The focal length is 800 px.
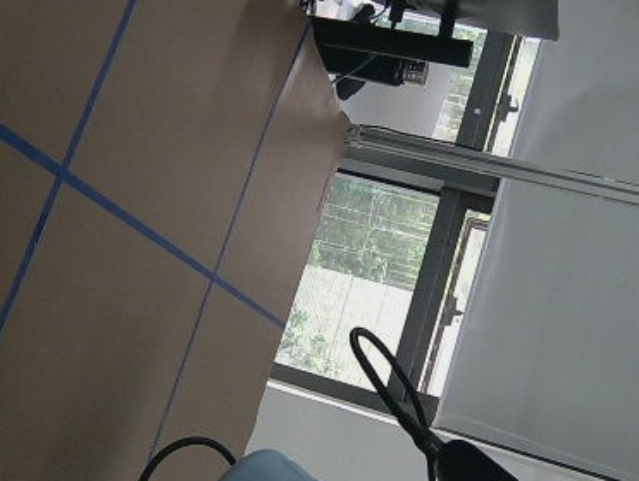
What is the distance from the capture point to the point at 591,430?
8.224 ft

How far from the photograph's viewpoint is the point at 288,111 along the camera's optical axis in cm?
118.1

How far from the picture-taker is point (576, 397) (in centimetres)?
253.8

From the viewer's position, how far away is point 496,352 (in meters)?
2.613

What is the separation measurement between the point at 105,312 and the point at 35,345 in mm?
108

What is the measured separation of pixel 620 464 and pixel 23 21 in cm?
236.3

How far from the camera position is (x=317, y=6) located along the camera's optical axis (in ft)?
4.591

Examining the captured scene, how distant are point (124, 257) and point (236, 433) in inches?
23.08

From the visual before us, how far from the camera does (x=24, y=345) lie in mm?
710

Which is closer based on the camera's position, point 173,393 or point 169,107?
point 169,107

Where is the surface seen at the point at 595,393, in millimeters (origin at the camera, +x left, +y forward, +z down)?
(-883, 2530, 491)

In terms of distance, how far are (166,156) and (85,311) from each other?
18.7cm

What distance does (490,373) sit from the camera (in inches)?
102.38

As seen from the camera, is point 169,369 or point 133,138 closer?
point 133,138

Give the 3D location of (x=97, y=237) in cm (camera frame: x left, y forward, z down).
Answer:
(21.2, 77.6, -0.3)

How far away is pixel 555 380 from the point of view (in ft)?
8.401

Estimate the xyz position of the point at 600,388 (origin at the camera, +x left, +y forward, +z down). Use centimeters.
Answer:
(-89.9, 253.0, 47.5)

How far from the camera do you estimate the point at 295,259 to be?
1.392 m

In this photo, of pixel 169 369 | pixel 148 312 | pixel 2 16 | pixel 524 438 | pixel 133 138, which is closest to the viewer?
pixel 2 16

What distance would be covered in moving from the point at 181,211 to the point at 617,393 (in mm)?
2005

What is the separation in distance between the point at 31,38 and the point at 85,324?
29.6cm

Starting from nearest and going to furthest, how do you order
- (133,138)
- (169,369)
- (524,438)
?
(133,138) → (169,369) → (524,438)

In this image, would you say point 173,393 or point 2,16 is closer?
point 2,16
